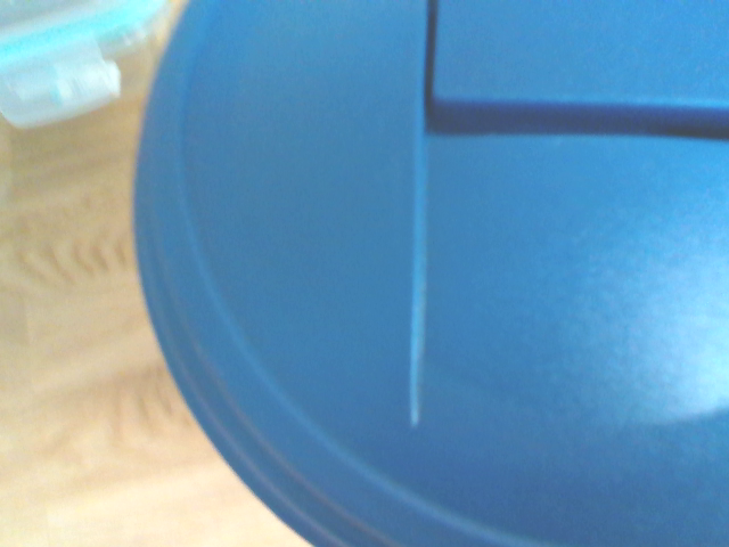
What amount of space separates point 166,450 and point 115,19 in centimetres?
18.0

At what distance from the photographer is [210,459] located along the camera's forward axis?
0.946 ft

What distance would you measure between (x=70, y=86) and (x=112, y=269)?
8.2 centimetres

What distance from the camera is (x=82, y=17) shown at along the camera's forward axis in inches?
11.04

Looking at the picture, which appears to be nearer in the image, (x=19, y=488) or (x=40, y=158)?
(x=19, y=488)

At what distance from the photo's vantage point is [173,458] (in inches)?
11.38

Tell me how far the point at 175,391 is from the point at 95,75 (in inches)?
5.57

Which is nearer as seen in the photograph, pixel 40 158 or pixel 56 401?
pixel 56 401

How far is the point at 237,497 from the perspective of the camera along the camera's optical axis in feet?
0.931

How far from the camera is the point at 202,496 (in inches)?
11.19

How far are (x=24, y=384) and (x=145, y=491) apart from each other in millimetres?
72

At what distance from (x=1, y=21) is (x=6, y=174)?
8.8 cm

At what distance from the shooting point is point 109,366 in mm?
303

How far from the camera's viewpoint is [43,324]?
0.311m

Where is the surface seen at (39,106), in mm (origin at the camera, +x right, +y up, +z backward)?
(-141, 69, -300)

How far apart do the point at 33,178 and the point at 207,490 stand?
172mm

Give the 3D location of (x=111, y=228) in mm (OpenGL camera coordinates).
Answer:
(-119, 18, -325)

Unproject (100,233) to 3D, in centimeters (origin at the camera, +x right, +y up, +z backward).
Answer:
(-12.4, 1.6, -32.4)

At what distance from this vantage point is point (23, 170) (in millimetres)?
337

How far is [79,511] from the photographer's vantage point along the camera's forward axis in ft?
0.933
